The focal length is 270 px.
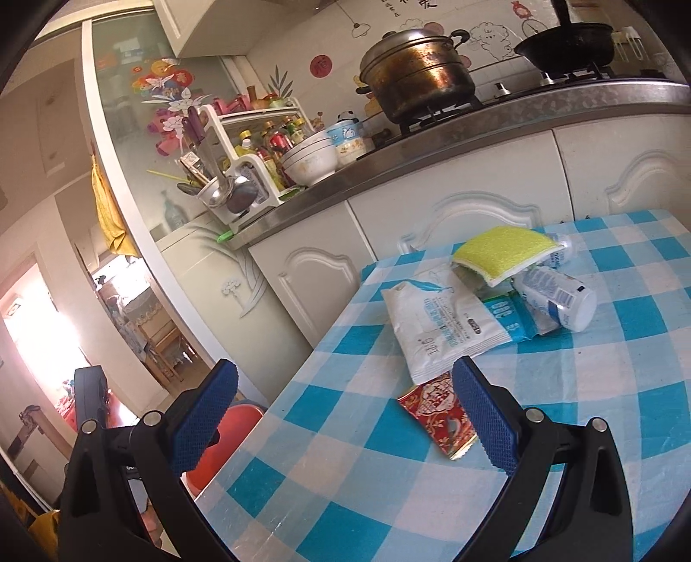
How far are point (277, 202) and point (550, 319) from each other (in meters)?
0.580

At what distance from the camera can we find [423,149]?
0.364 meters

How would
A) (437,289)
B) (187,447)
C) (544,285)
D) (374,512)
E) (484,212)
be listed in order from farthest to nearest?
(484,212) → (437,289) → (544,285) → (374,512) → (187,447)

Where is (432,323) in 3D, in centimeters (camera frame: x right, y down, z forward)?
(8.2, 3.6, 24.7)

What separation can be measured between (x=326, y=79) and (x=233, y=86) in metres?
0.430

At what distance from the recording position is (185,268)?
694 mm

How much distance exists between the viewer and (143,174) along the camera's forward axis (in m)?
0.582

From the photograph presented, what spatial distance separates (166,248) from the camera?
649 millimetres

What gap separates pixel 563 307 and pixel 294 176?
552 millimetres

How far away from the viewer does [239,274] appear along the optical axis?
0.832 m

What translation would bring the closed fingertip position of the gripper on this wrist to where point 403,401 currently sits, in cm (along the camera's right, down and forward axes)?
(4.7, 6.2, 7.8)

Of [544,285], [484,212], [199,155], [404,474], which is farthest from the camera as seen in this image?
[199,155]

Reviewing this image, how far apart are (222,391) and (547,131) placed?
1.563 feet

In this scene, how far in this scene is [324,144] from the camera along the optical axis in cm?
51.8

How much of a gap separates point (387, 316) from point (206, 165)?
0.592 metres

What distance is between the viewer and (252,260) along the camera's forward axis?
0.861 meters

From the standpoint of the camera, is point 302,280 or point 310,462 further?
point 302,280

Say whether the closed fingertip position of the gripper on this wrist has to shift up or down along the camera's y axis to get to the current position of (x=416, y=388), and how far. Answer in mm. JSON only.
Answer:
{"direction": "down", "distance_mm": 52}

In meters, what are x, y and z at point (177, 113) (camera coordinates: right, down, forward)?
(-0.605, -0.615, 0.653)

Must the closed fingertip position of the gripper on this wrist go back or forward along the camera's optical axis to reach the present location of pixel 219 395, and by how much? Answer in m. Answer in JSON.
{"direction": "back", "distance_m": 0.040}

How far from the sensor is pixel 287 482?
187 millimetres

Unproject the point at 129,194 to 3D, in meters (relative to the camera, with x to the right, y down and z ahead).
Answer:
(-0.615, -0.258, 0.527)

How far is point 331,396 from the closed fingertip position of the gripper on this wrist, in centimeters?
16.3

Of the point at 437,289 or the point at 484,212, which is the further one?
the point at 484,212

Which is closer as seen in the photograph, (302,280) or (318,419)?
(318,419)

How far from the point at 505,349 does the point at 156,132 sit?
103.6cm

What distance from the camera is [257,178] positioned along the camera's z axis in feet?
1.960
